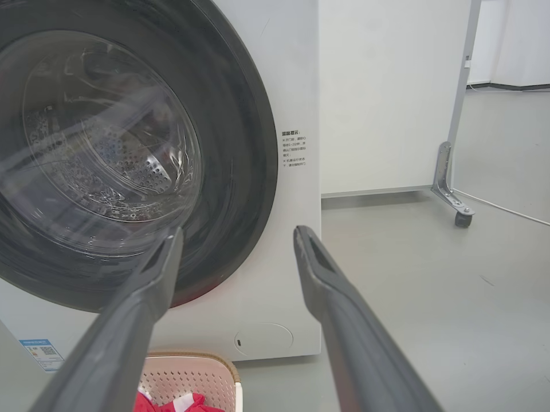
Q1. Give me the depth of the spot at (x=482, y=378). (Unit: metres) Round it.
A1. 0.53 metres

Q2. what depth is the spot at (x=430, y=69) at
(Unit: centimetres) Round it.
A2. 91 centimetres

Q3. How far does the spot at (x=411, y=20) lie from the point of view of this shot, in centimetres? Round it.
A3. 85 centimetres

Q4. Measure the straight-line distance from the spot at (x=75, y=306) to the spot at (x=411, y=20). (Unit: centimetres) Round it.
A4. 107 centimetres

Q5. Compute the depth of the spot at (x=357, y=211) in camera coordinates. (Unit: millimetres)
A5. 1147 millimetres

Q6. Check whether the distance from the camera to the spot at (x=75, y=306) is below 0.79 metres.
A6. yes

